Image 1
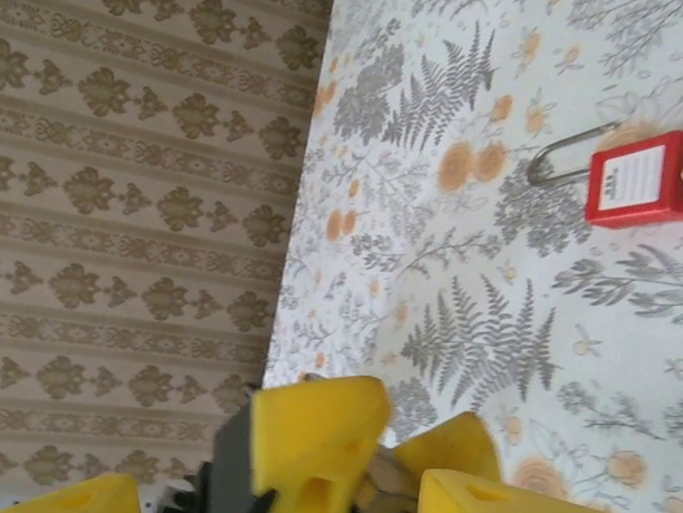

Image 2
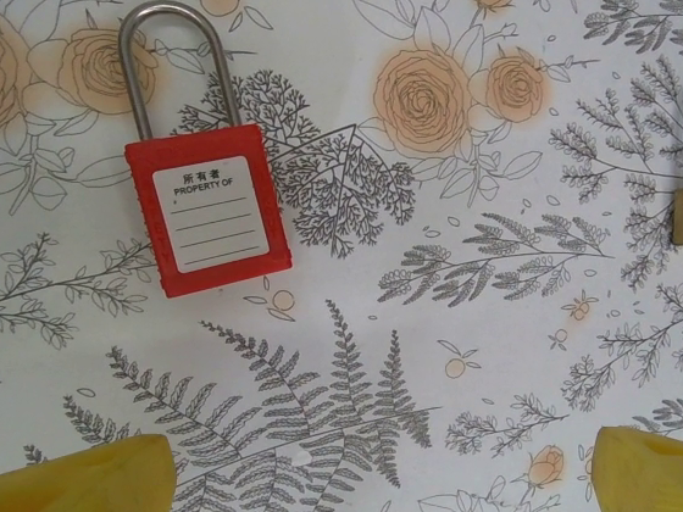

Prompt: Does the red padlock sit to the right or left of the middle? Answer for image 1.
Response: Right

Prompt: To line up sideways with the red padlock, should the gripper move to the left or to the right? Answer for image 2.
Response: Left

